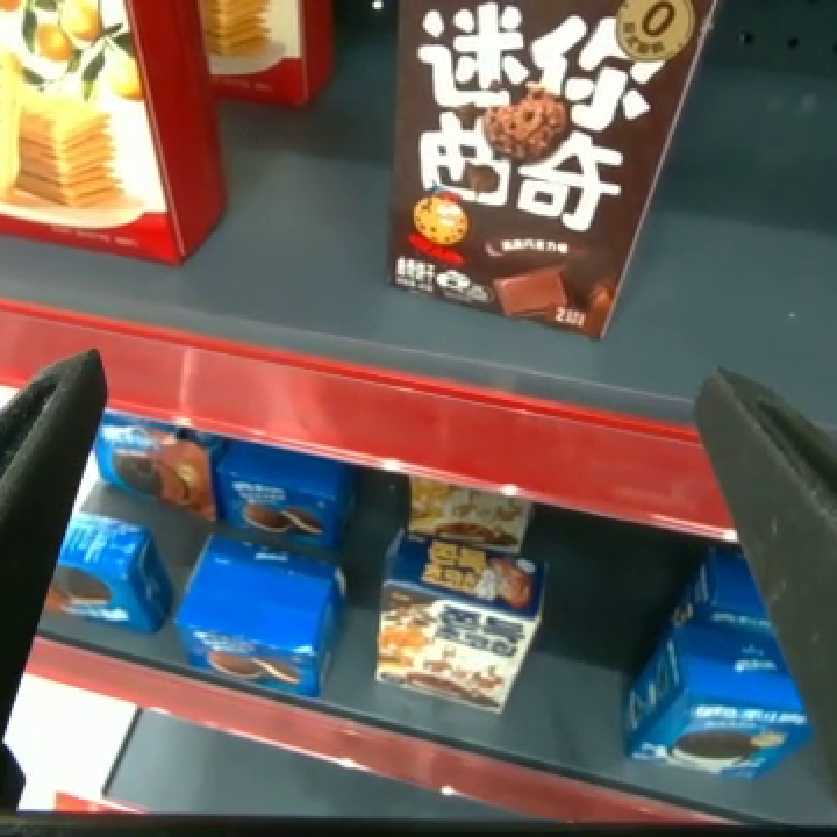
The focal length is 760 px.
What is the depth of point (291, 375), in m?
0.287
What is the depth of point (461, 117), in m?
0.240
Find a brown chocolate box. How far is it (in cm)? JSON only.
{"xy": [542, 82], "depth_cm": 22.5}
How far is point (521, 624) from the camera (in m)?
0.479
